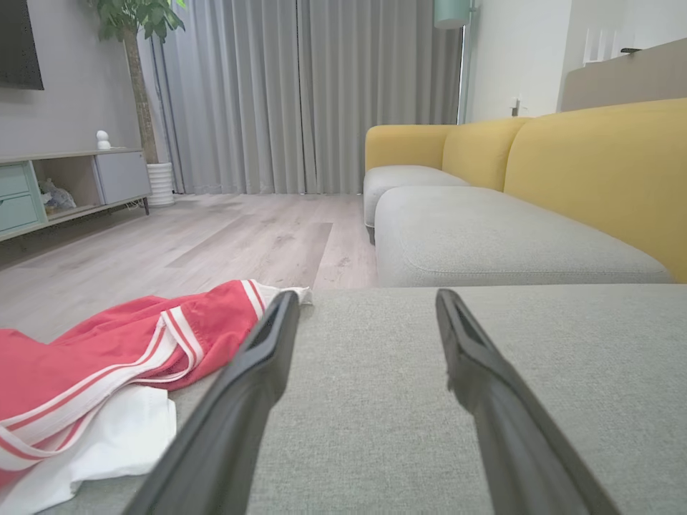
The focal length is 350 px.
In this image, the point at (393, 40) is behind the point at (610, 360) by roughly 302.5 centimeters.
The camera sees the point at (438, 78) at a depth of 338.7 centimeters.
As far as I can tell, the point at (582, 130) is 104.6 centimeters from the camera.
distance from the point at (582, 130) to the point at (570, 234) is roughly 48.0 centimeters
The point at (570, 234) has a depth from the camera of 78.5 centimeters.
The z-distance from the camera to the point at (605, 295) is 42.4 centimeters.
The real-world distance between the point at (610, 360) and the point at (605, 295) is approximately 17.7 centimeters.
